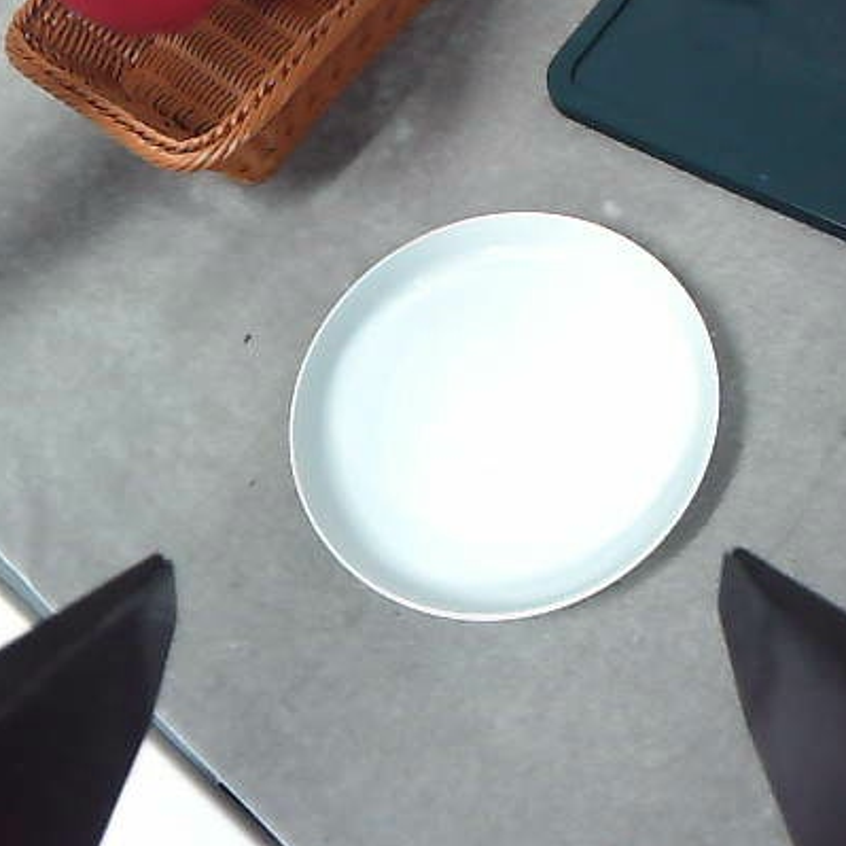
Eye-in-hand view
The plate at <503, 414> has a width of 18.4 centimetres.
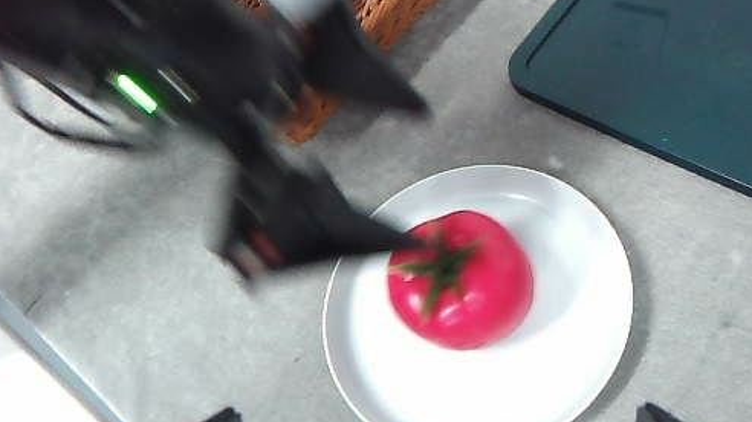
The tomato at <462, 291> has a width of 7.8 centimetres.
